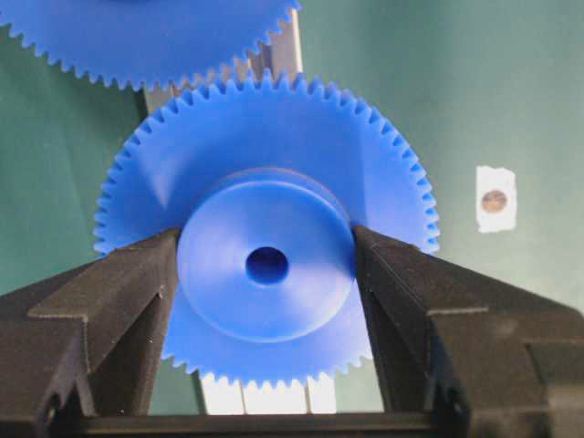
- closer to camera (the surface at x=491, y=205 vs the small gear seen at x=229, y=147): The small gear seen at x=229, y=147
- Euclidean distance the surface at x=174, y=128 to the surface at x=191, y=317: 54 millimeters
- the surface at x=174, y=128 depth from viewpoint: 159 millimeters
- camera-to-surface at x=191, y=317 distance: 168 millimeters
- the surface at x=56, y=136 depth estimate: 259 millimeters
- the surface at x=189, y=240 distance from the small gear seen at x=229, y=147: 28 millimeters
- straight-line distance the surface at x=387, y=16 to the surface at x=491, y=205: 99 millimeters
